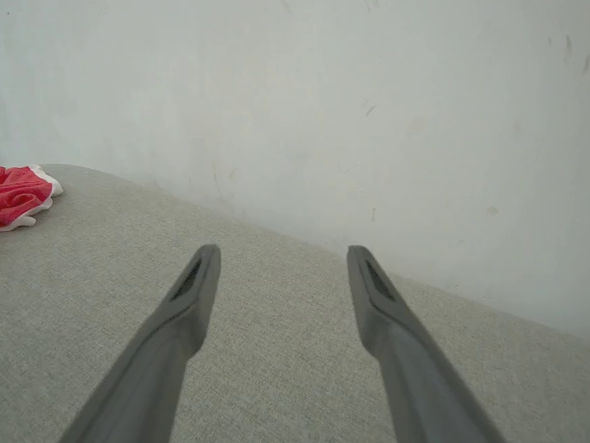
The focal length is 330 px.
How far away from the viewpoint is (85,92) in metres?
0.599

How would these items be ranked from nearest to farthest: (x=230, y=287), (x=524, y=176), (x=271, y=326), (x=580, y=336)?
(x=271, y=326)
(x=230, y=287)
(x=524, y=176)
(x=580, y=336)

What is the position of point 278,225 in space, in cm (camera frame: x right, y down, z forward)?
(-2.7, 0.7, 51.3)

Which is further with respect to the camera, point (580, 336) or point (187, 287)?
point (580, 336)

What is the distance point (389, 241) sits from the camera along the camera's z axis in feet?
1.422

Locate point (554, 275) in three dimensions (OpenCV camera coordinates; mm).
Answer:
(272, 57, 355)

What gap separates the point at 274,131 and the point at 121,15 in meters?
0.302

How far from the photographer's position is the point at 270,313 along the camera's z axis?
0.249 m

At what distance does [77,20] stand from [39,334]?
1.817ft

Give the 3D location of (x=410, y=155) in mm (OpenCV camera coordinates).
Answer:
(127, -73, 371)

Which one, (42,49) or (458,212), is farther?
(42,49)

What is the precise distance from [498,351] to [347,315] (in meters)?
0.110

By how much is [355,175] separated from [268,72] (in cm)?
16.7

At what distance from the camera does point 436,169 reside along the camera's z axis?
364 millimetres

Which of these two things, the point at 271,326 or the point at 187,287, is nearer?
the point at 187,287

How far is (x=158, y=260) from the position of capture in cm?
29.0

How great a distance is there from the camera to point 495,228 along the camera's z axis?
36.3cm

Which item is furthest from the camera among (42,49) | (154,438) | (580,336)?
(42,49)

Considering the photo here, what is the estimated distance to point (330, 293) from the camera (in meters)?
0.282

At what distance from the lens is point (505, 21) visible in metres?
0.279

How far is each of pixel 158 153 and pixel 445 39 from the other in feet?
1.549

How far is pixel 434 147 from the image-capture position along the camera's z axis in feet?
1.167
